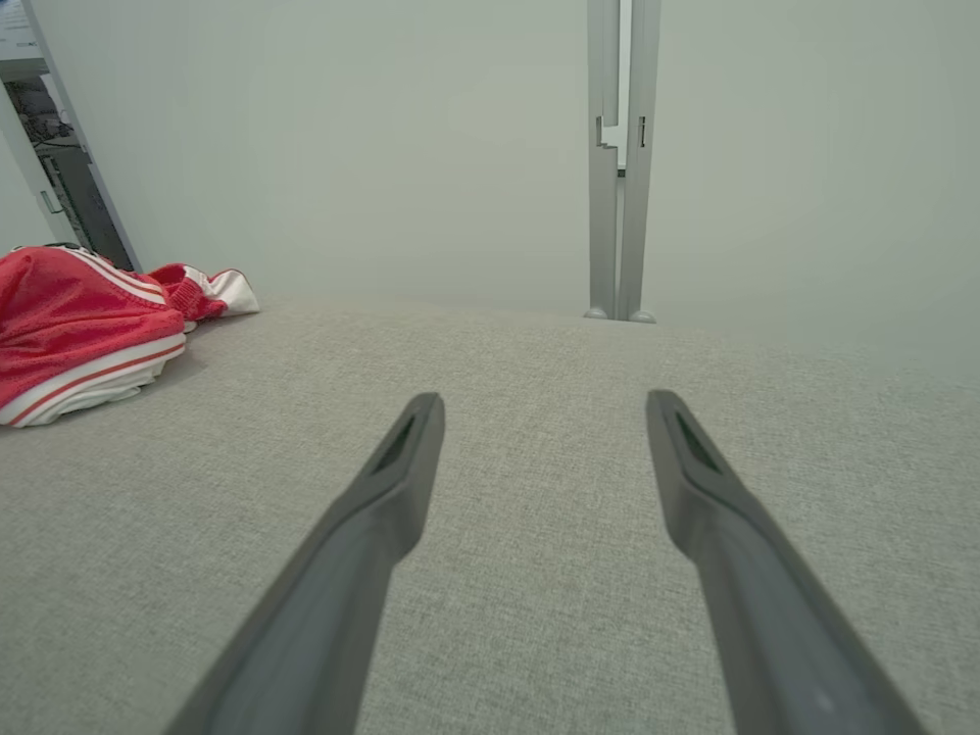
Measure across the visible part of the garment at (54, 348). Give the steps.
Actual size: about 11.6 cm
Edge pixels: (27, 246), (72, 412)
Size in the image = sqrt((72 - 27)^2 + (412 - 246)^2) = 172 px
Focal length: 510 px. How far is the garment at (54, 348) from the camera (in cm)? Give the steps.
Distance = focal length * actual size / size in the image = 510 * 11.6 / 172 = 34.4 cm
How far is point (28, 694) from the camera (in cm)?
19.5
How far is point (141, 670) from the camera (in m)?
0.199
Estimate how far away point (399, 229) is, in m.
0.809
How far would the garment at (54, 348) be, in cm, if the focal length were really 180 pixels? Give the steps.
Distance = focal length * actual size / size in the image = 180 * 11.6 / 172 = 12.1 cm
